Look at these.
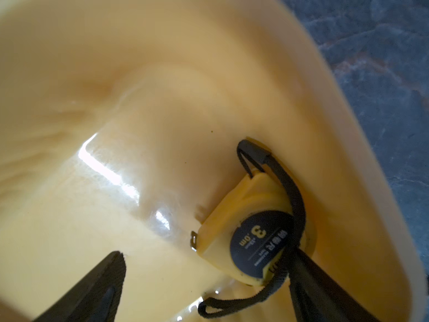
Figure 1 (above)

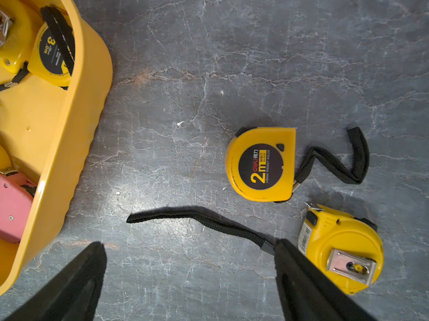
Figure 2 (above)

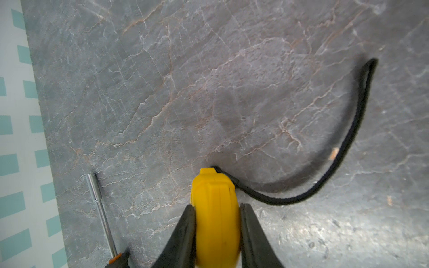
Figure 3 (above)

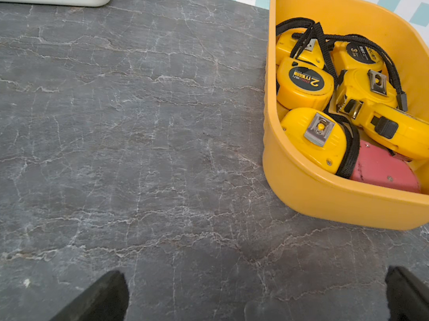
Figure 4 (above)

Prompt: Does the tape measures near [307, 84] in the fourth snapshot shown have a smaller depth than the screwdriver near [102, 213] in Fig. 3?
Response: Nope.

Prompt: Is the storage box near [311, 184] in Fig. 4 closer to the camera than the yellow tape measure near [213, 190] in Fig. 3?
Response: Nope.

